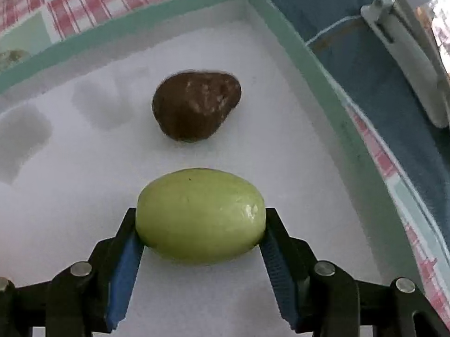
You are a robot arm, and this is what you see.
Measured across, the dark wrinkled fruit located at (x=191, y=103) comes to 40 millimetres.
